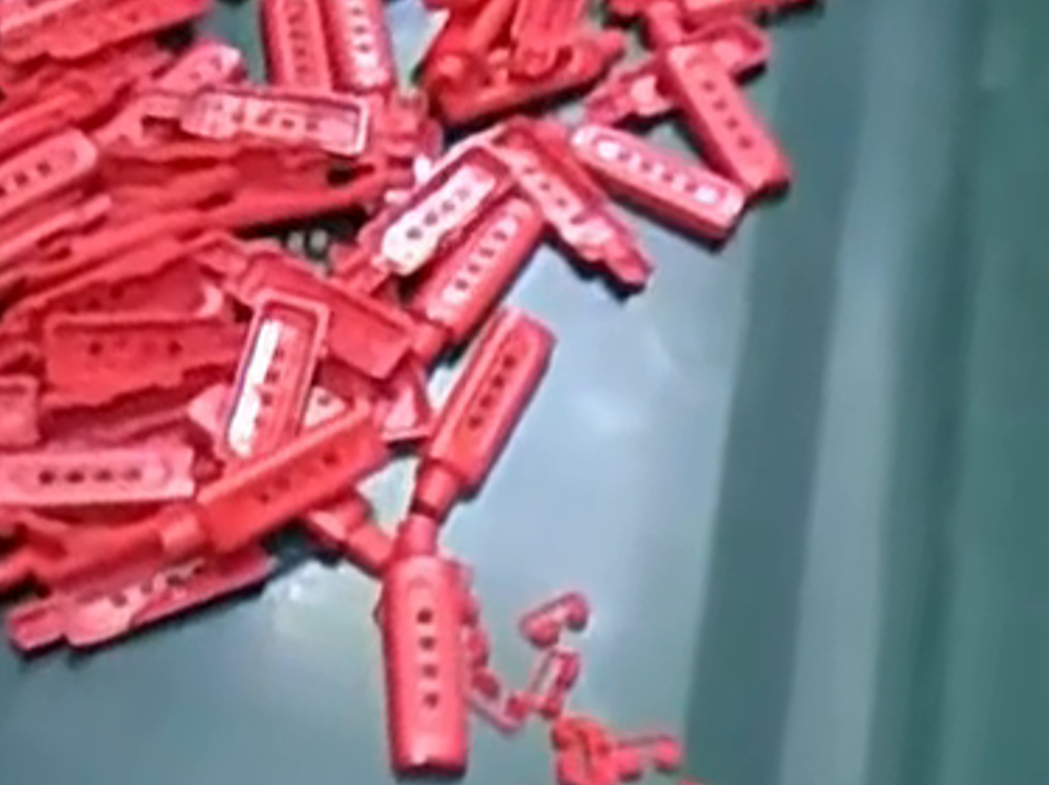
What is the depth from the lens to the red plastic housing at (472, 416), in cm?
44.2
